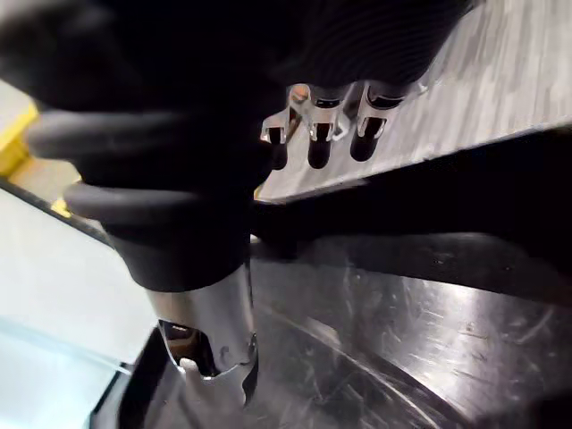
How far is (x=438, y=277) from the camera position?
147 mm

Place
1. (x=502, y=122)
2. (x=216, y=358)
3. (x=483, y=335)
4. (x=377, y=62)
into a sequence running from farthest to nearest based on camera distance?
(x=502, y=122), (x=483, y=335), (x=216, y=358), (x=377, y=62)

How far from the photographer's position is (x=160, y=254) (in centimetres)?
5.6

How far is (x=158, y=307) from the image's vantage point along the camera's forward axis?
70 millimetres

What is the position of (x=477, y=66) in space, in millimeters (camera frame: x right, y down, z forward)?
(755, -595, 1034)

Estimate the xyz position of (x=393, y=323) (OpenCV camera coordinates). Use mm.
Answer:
(65, 57, 155)

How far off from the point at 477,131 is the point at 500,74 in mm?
257

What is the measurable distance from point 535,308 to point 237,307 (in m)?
0.13

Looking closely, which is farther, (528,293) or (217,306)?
(528,293)

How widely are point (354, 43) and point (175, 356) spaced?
88 mm

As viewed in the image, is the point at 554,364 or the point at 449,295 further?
the point at 449,295

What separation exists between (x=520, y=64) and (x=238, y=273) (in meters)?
1.26

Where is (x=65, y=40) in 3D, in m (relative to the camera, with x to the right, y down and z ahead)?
(-0.027, -0.023, 0.035)

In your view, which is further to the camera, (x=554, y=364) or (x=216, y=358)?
(x=554, y=364)

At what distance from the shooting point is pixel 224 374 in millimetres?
81

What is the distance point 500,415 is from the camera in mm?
147

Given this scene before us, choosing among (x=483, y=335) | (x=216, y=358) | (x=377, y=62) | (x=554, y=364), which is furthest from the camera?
(x=483, y=335)

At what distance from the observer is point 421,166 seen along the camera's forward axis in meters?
0.14

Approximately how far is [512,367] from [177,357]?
0.440 feet

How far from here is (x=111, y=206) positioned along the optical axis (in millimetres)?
49

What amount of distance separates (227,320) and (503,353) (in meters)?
0.12

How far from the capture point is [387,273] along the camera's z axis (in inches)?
6.38

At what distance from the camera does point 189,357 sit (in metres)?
0.08
